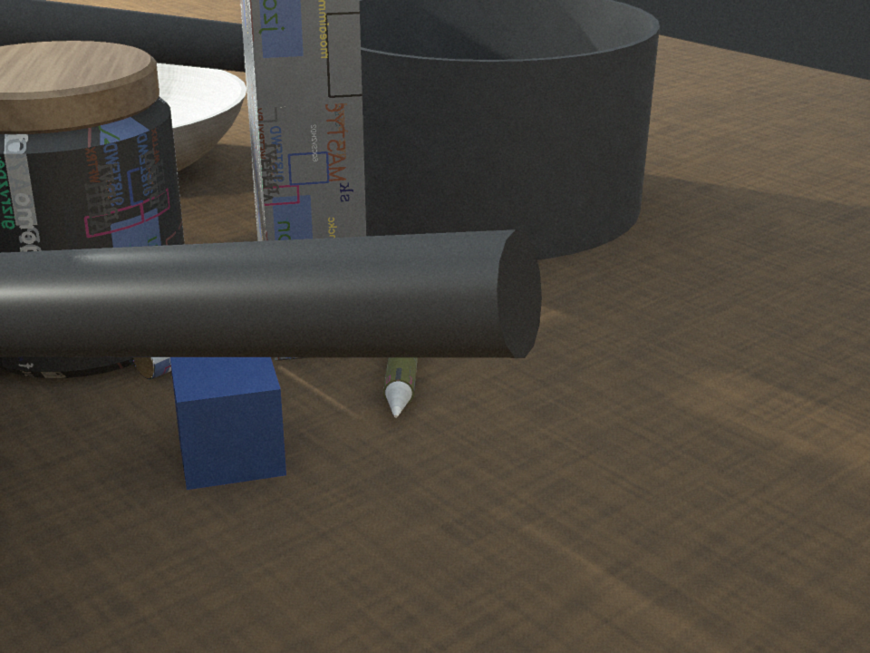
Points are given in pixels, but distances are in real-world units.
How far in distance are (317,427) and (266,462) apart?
0.036 metres

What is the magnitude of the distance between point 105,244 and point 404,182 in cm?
16.0

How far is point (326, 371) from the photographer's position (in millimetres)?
465

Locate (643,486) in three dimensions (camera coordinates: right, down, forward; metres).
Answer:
(0.068, 0.052, 0.393)

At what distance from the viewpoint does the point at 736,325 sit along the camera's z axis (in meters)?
0.500

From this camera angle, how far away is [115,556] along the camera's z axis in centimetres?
36.0

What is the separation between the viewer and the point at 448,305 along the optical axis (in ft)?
0.648

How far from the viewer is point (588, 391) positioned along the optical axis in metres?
0.450

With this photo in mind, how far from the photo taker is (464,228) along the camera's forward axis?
21.79 inches

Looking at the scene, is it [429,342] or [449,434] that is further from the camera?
[449,434]

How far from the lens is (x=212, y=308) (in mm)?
216

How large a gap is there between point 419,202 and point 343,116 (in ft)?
0.404

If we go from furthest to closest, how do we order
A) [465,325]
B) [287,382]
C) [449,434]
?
[287,382] → [449,434] → [465,325]

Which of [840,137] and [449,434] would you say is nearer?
[449,434]

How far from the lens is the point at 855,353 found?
0.477 meters

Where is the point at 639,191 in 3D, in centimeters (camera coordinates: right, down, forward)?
(10.2, -6.7, 60.0)

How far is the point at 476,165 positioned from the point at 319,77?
12.8 cm
